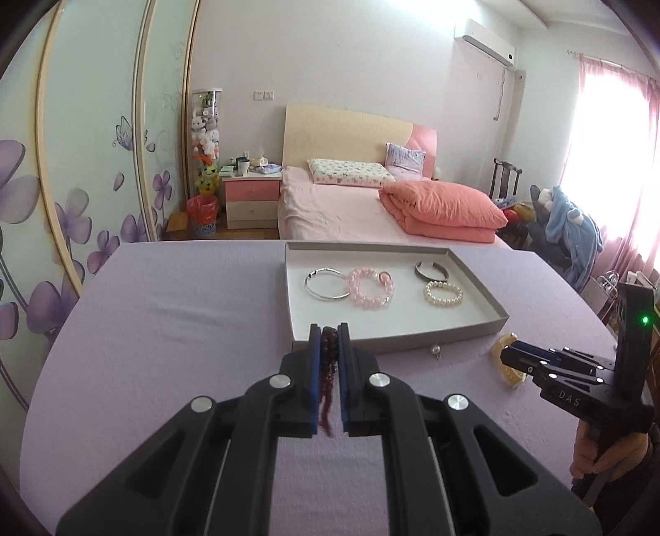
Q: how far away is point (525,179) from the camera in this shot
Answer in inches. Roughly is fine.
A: Point (525,179) sits about 85 in away.
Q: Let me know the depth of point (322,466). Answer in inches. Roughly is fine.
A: Somewhere near 7 in.
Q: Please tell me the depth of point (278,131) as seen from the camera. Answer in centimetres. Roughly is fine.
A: It's 195 cm away.
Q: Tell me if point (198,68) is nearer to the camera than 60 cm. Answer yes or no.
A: No.
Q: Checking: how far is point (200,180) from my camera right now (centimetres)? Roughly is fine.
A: Maybe 184 cm.
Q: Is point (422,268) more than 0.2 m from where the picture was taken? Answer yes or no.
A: Yes.
